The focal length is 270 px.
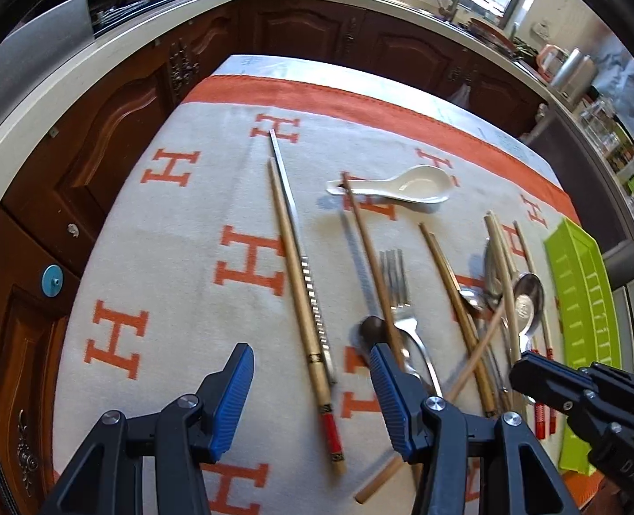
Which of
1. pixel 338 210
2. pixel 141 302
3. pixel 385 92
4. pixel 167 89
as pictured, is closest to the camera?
pixel 141 302

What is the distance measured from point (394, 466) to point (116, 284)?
0.729 feet

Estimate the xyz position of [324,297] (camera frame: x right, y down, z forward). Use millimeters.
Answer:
(5, 26, 177)

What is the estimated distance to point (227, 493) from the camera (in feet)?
0.35

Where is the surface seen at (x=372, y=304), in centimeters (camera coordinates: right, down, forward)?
(3.8, 3.2, 18.1)

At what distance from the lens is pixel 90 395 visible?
0.374 ft

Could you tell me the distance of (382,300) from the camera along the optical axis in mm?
178

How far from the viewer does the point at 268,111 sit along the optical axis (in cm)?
26.3

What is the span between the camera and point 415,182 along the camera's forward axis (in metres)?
0.24

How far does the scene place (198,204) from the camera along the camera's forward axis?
0.19 meters

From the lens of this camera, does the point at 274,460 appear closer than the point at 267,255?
Yes

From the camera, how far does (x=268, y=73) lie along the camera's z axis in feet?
1.04

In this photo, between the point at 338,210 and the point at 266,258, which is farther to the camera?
the point at 338,210

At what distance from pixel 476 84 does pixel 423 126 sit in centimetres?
72.5

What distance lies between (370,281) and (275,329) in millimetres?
74

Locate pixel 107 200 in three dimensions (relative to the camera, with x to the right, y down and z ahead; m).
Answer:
(-0.296, -0.090, 0.297)

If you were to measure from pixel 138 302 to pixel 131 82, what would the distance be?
1.129ft

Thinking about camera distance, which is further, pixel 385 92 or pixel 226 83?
pixel 385 92

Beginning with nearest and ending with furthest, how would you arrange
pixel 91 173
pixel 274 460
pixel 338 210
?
1. pixel 274 460
2. pixel 338 210
3. pixel 91 173

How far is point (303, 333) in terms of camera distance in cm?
16.1

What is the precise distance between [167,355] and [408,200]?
218mm

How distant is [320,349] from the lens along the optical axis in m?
0.16

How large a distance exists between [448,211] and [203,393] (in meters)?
0.25
